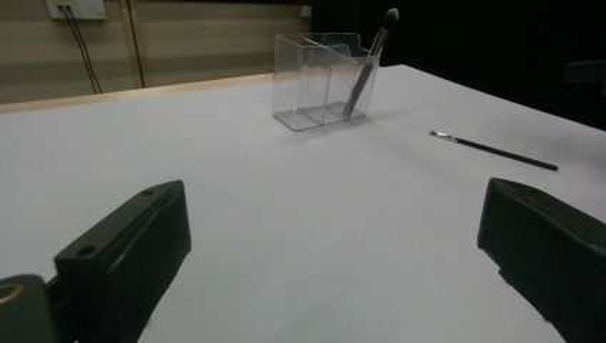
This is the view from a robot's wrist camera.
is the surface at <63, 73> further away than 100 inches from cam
nope
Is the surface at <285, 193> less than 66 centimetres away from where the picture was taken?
yep
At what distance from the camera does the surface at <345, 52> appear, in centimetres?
40.8 centimetres
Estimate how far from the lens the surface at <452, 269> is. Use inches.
8.7 inches
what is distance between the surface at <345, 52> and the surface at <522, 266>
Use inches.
14.9 inches
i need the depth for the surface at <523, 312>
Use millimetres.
198 millimetres
